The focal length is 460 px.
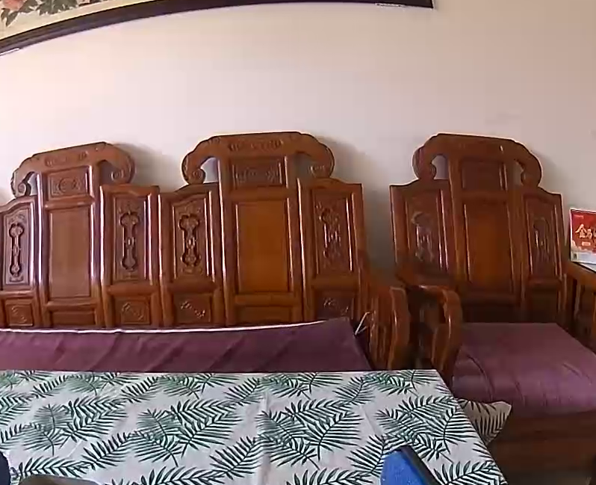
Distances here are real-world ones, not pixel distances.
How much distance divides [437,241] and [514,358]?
50.8 cm

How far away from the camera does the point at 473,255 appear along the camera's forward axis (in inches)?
60.44

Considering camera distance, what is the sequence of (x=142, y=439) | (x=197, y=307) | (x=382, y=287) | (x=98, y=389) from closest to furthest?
(x=142, y=439) → (x=98, y=389) → (x=382, y=287) → (x=197, y=307)

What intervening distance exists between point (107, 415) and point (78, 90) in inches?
51.63

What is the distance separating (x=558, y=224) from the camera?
5.059 feet

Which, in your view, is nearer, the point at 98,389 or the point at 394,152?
the point at 98,389

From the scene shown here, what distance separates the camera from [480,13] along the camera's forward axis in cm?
152.5

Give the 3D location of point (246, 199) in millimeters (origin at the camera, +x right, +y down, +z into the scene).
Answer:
(-171, -147, 1547)

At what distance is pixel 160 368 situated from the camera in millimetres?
1149

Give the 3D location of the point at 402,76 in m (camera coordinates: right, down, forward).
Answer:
(0.392, -0.597, 1.557)

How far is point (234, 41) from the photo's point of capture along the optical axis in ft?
5.030

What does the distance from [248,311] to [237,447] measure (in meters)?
0.886

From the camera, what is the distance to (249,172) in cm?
154.9

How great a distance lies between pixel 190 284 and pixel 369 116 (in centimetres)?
85.6

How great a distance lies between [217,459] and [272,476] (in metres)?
0.091

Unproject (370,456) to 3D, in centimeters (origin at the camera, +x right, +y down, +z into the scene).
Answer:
(11.8, 30.3, 61.8)

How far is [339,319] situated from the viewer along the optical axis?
1.499 meters

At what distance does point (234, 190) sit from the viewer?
1548 millimetres

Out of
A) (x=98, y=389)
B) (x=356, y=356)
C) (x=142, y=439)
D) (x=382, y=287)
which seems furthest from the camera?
(x=356, y=356)

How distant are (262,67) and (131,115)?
501 mm

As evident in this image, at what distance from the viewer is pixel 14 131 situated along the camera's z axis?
1.543m

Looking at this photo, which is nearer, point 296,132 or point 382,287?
point 382,287

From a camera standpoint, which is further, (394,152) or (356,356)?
(394,152)
